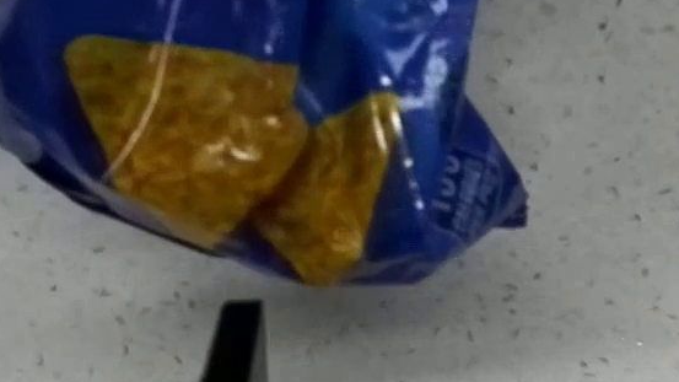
<question>I'd like the distance from the camera to the blue bag at <232, 43>.</question>
<answer>0.132 m</answer>
<question>So is the point at <306, 35> further from the camera than 0.06 m, would you say? True or false?</question>
<answer>true</answer>
<question>Tell me the distance between the camera and the point at <144, 105>.</question>
<answer>0.135 m</answer>
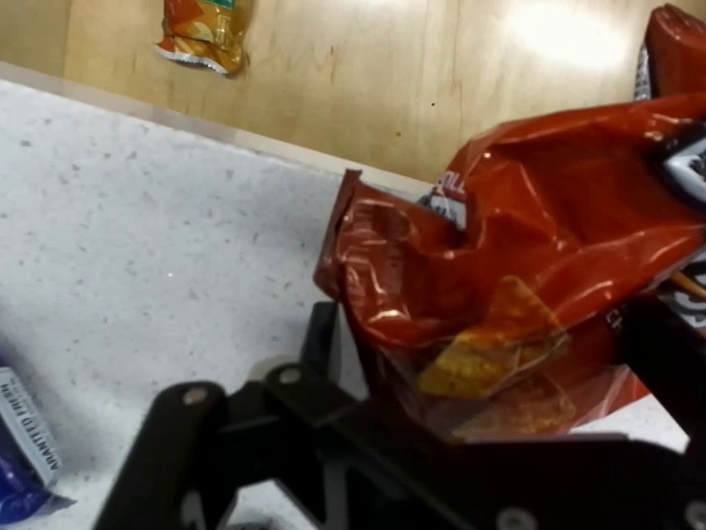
<question>I'd like the distance from the camera to the point at <606, 196>.</question>
<answer>0.119 m</answer>
<question>So is the red chip bag at <548, 220> further from the camera than 0.2 m, would you say? True or false?</question>
<answer>false</answer>
<question>Tell me the distance between the camera and the point at <337, 144>.</question>
<answer>0.318 m</answer>
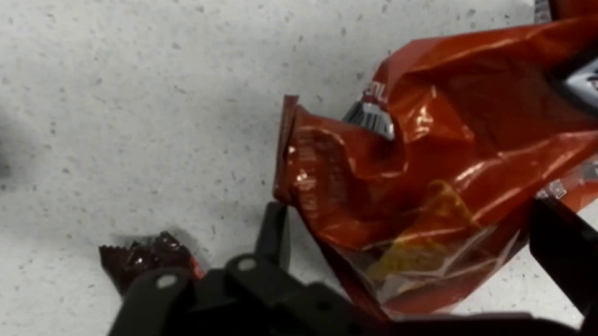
<question>I'd like the distance from the camera to the crumpled red chip bag at <470, 133>.</question>
<answer>0.126 m</answer>
<question>So is the point at <488, 176> further from the camera than 0.056 m, would you say? True or false?</question>
<answer>true</answer>
<question>Tell me the distance between the camera and the point at <142, 47>.</question>
<answer>0.175 m</answer>
